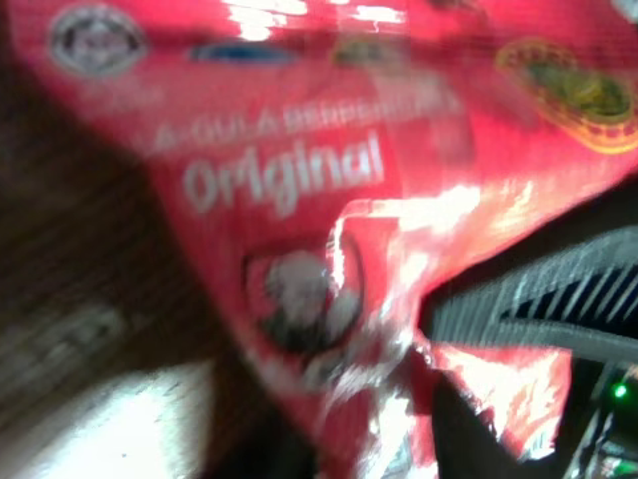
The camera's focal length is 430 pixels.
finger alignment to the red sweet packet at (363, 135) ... left: 0.0 cm, then up: 5.7 cm
